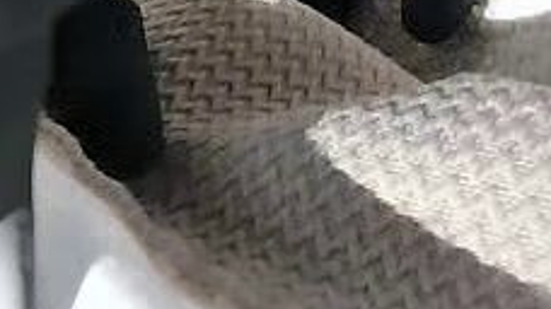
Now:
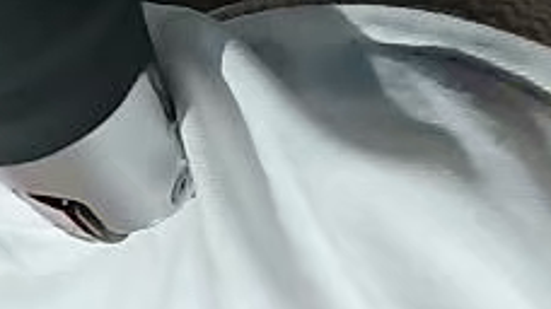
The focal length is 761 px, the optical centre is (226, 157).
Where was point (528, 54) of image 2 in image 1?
moved
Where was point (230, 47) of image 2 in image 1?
moved
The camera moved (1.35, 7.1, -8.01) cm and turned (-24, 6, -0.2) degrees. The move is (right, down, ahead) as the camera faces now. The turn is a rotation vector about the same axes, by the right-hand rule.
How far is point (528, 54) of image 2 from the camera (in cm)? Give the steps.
Match in image 1: it moved, so can't triangulate
Depth ~ 9.3 cm
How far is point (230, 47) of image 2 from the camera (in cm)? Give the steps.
Match in image 1: it moved, so can't triangulate
Depth ~ 9.6 cm
